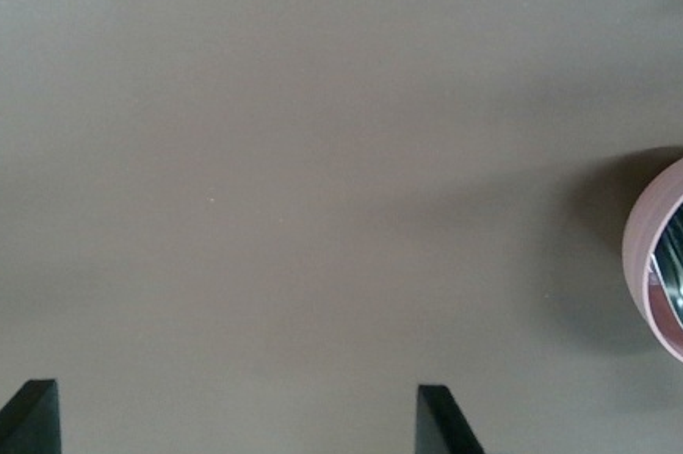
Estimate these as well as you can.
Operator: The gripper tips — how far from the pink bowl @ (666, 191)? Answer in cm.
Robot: 43.9
